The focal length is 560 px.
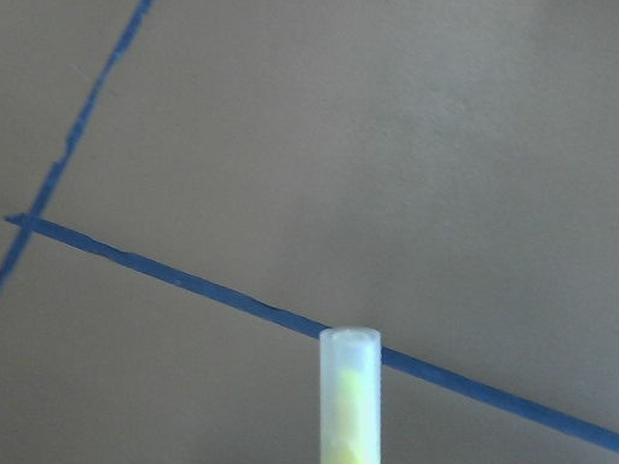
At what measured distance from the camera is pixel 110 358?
35.3 centimetres

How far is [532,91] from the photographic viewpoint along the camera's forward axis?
386 mm

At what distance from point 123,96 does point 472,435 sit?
1.064ft

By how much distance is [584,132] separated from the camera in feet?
1.234

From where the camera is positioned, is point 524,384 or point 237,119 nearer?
point 524,384

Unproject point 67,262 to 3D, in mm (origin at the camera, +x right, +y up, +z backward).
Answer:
(-162, -21, -372)

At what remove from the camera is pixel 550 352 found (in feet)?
1.117

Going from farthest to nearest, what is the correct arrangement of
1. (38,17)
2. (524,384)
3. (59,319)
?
(38,17) > (59,319) > (524,384)

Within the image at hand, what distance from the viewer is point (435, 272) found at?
1.170 feet

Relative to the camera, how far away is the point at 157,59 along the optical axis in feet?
1.343

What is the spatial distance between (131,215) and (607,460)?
1.071 ft

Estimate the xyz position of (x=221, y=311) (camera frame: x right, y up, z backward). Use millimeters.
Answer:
(-56, -50, -357)

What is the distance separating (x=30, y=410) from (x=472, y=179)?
1.039 feet

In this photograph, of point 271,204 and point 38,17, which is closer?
point 271,204

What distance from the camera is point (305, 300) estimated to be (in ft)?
1.169

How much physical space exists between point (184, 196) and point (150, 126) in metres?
0.061

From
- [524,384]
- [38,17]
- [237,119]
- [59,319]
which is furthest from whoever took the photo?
[38,17]

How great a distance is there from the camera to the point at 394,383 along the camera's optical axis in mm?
340

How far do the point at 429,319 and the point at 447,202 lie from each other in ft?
0.256

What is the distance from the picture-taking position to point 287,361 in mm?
347

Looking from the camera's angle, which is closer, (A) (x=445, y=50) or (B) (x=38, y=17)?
(A) (x=445, y=50)

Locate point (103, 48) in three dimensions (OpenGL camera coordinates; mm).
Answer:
(-156, 138, -414)

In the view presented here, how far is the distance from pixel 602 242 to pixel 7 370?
385mm
